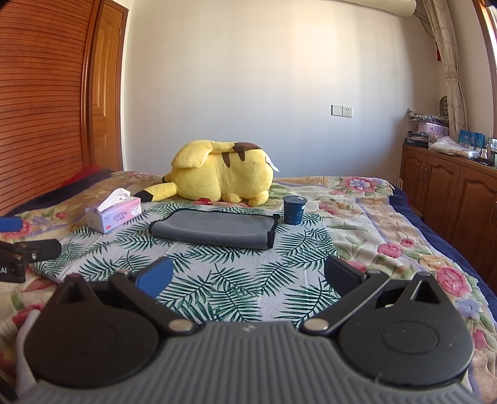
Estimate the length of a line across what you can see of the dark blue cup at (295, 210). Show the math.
True size: about 5.3 cm
Opposite edges: (283, 210), (303, 210)
Apparent size = 303 - 283 = 20 px
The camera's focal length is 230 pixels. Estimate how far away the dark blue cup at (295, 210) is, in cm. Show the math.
Distance from the camera = focal length * true size / apparent size = 230 * 5.3 / 20 = 61.0 cm
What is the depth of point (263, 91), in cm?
161.8
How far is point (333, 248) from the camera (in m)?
0.49
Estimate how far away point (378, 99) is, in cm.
149.1
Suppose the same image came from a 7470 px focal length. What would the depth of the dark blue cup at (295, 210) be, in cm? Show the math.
Distance from the camera = focal length * true size / apparent size = 7470 * 5.3 / 20 = 1979.5 cm
